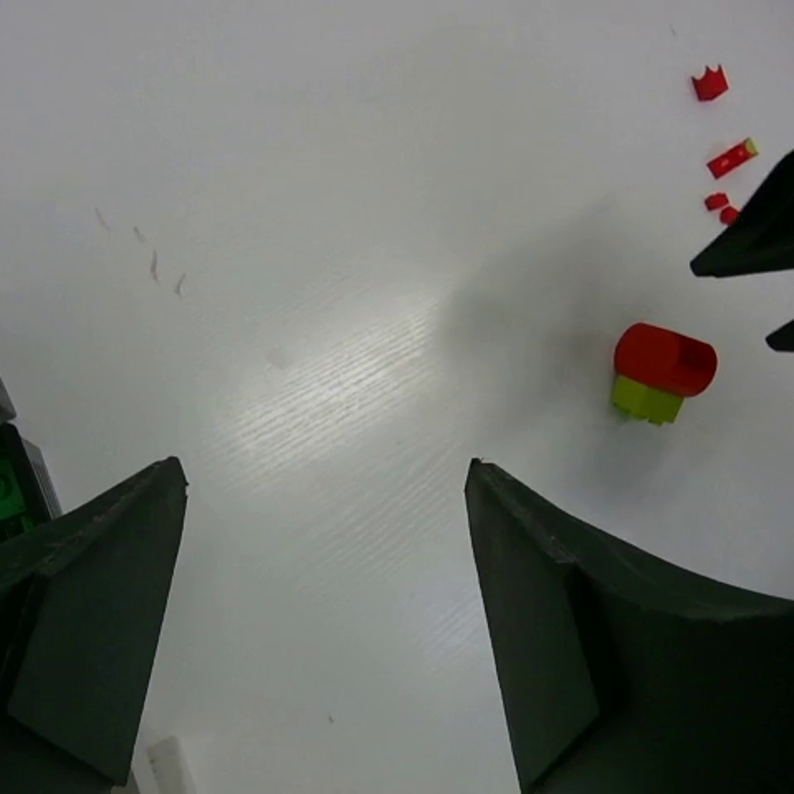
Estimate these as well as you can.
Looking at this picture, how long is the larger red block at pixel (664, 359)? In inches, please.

2.5

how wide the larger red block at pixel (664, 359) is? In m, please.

0.037

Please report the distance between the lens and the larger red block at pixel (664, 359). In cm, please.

41.1

